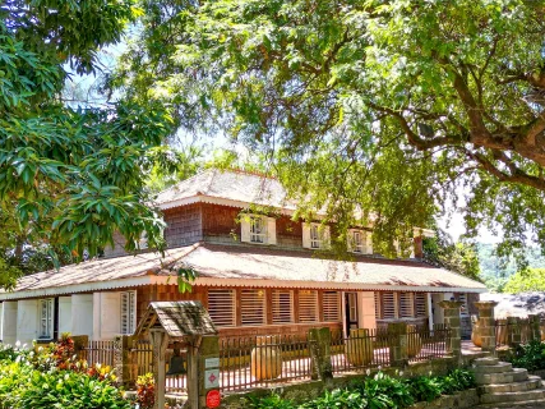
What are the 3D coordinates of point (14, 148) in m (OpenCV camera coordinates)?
(-2.61, -0.56, 5.84)

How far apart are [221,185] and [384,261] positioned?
393 inches

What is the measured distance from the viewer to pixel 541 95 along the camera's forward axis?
11.8 meters

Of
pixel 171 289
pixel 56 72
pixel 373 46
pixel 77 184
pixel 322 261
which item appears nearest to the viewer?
pixel 77 184

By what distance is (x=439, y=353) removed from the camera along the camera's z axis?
52.0 feet

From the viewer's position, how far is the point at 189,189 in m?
20.7

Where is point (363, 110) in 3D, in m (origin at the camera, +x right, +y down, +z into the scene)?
(1.69, -1.74, 10.21)

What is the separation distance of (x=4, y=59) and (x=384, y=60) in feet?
17.8

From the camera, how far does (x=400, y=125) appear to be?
1332cm

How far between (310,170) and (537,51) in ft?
20.7

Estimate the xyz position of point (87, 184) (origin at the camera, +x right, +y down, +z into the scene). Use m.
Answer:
(-1.99, -0.21, 6.13)

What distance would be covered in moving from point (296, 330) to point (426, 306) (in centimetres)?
1042

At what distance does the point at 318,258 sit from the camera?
22089 mm

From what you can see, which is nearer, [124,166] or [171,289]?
[124,166]

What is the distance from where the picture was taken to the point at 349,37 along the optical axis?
11727 millimetres

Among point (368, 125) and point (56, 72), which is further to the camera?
point (368, 125)

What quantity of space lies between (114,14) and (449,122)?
8818mm

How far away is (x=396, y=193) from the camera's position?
16437mm

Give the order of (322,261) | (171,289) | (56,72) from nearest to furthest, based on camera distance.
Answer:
1. (56,72)
2. (171,289)
3. (322,261)

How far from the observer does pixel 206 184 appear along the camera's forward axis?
2048 cm

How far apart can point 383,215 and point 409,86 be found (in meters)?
7.49

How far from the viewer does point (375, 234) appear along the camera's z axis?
17035 millimetres

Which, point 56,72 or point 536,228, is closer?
point 56,72
